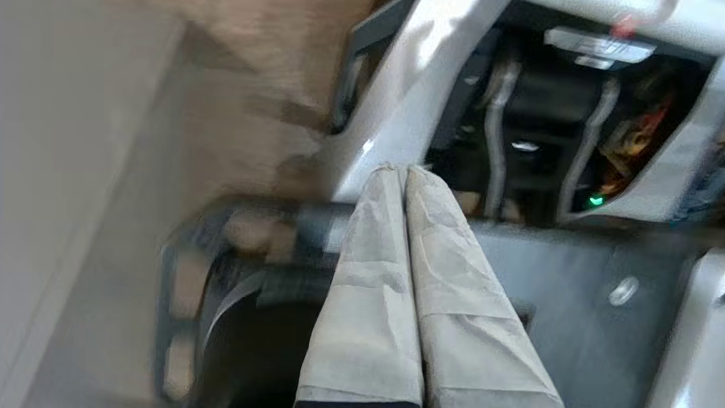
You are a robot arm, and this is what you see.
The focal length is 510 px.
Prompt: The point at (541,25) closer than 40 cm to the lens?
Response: No.

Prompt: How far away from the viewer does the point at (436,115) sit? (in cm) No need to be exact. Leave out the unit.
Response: 68

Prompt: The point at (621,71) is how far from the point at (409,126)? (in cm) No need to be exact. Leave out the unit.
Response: 30

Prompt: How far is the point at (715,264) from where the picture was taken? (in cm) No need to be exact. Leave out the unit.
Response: 29

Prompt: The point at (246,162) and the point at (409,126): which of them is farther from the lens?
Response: point at (246,162)

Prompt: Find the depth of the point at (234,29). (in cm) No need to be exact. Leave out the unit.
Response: 86

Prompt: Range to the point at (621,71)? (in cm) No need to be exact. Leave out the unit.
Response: 70

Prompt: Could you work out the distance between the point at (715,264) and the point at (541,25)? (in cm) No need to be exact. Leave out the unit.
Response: 39

